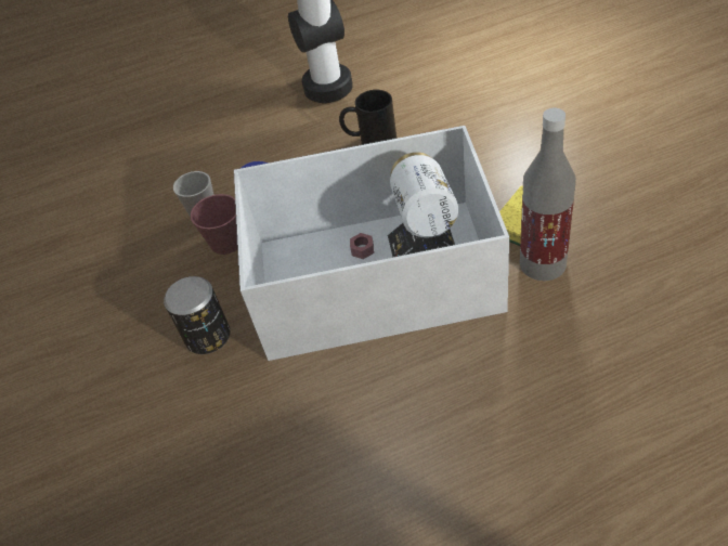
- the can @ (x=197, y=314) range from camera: 1.11 meters
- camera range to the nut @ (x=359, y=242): 1.29 meters
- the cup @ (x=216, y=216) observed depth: 1.34 meters
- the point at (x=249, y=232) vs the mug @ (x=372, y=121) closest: The point at (x=249, y=232)
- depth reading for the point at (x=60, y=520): 1.03 meters
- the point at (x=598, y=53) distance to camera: 1.58 meters
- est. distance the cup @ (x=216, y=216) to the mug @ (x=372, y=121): 0.34 meters
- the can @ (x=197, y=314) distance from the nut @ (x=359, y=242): 0.32 meters
